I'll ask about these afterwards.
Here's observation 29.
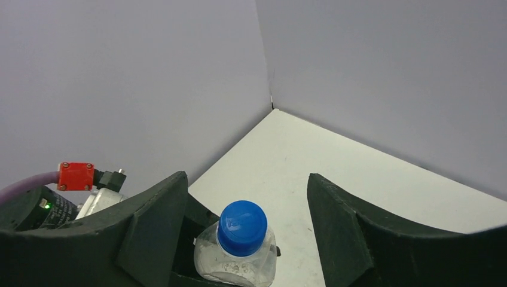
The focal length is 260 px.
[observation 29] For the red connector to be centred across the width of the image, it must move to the right.
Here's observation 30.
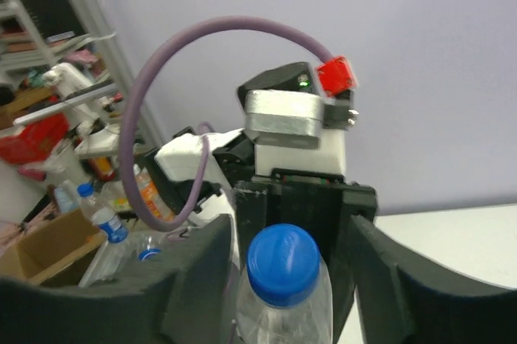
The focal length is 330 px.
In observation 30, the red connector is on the right.
